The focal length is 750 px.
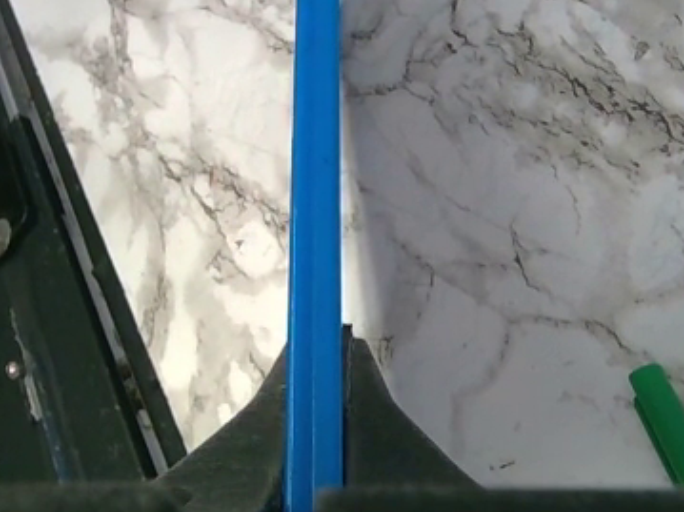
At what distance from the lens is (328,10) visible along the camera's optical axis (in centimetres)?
10.1

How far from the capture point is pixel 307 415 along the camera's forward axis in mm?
85

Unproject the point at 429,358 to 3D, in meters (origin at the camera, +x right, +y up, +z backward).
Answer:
(0.035, -0.041, -0.296)

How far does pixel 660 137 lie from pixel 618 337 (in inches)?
2.78

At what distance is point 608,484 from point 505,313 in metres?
0.070

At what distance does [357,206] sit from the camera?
1.105ft

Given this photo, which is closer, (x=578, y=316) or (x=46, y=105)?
(x=578, y=316)

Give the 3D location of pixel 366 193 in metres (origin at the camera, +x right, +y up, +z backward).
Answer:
(0.011, 0.028, -0.335)

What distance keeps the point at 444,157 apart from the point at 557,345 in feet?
0.309

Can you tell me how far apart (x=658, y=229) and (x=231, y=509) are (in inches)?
8.51

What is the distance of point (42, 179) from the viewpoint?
52.1 cm

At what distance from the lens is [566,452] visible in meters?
0.253

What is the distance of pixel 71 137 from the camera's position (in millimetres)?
519

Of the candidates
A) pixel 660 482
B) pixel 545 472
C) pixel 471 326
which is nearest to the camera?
pixel 660 482

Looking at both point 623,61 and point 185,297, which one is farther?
point 185,297

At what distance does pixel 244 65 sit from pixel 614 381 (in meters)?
0.263

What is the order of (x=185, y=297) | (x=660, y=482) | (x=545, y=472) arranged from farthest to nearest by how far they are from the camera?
(x=185, y=297) → (x=545, y=472) → (x=660, y=482)

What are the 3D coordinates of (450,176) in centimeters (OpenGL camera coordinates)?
(4.5, 3.3, -30.7)

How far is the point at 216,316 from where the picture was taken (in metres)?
0.383

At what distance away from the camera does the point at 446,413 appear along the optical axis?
0.285 metres

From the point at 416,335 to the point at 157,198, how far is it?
0.203 m

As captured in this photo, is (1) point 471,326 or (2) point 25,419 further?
(2) point 25,419

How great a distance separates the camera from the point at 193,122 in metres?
0.430
